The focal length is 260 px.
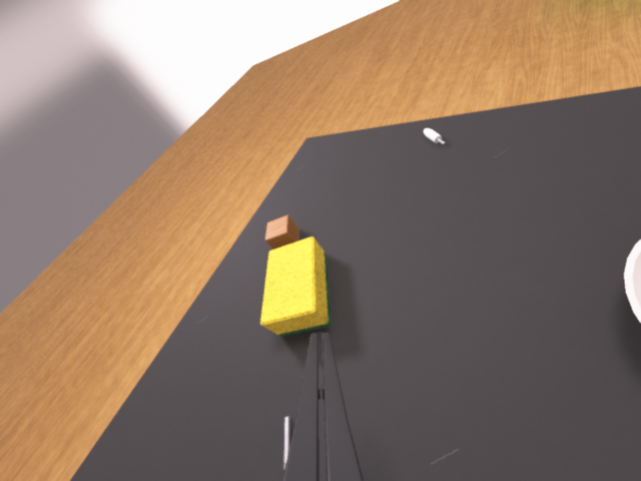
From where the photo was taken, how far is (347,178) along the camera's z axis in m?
0.37

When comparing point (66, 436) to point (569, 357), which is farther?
point (66, 436)

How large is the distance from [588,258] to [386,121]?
6.222 ft

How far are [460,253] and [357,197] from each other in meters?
0.14

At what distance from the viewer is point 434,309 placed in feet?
0.69

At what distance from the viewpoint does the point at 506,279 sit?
0.661 feet

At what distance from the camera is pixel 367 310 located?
236 millimetres

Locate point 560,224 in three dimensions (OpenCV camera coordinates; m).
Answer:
(0.194, -0.013, 0.208)

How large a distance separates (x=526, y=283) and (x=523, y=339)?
0.04 meters

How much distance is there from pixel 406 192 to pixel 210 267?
167.0 centimetres

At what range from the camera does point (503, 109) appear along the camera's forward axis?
1.026 feet

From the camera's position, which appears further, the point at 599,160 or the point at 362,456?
the point at 599,160

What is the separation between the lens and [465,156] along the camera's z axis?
11.59 inches

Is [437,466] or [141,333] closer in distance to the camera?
[437,466]

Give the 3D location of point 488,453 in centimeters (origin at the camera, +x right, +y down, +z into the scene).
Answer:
(9.9, 12.5, 15.1)

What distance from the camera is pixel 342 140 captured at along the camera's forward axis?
0.43m

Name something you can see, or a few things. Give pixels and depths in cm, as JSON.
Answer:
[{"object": "sponge", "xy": [296, 289], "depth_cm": 23.9}, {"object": "plug", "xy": [434, 136], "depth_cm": 32.5}, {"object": "block", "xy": [281, 232], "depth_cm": 30.6}]

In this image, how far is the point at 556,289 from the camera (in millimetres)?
184
